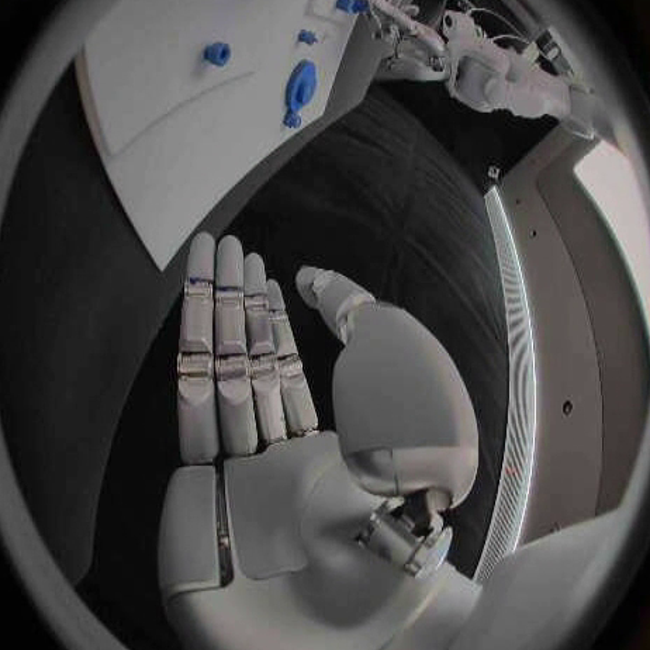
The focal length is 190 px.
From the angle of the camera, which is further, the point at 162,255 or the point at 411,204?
the point at 411,204

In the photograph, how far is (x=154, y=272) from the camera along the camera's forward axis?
146 mm

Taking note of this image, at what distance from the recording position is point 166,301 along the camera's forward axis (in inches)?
7.22

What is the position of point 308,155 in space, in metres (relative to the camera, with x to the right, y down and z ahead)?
(-0.081, -0.716, 0.851)

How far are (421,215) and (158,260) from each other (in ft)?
4.657

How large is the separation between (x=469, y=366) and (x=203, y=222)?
150.0cm

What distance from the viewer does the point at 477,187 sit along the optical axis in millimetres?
2041

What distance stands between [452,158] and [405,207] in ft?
5.867

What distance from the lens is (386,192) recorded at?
1.034m

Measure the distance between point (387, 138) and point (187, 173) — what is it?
1671 mm

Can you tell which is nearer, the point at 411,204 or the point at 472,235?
the point at 411,204

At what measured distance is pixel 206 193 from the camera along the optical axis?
16.0 centimetres

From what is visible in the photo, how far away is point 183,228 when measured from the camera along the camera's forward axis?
0.153 meters

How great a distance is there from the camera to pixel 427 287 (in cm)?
102.4

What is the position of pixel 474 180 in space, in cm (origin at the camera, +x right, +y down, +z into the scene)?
(226.0, -172.5, 202.2)

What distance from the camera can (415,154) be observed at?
135.2 centimetres

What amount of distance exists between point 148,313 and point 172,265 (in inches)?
2.04

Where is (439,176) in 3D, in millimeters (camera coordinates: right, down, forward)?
(1131, -1162, 1457)

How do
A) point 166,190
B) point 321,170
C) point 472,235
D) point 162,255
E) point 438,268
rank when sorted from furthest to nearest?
point 472,235 > point 438,268 > point 321,170 > point 162,255 > point 166,190

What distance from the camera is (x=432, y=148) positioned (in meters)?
1.585

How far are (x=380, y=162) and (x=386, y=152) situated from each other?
16.7cm

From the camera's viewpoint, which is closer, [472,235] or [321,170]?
[321,170]

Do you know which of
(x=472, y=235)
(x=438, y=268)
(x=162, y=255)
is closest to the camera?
(x=162, y=255)
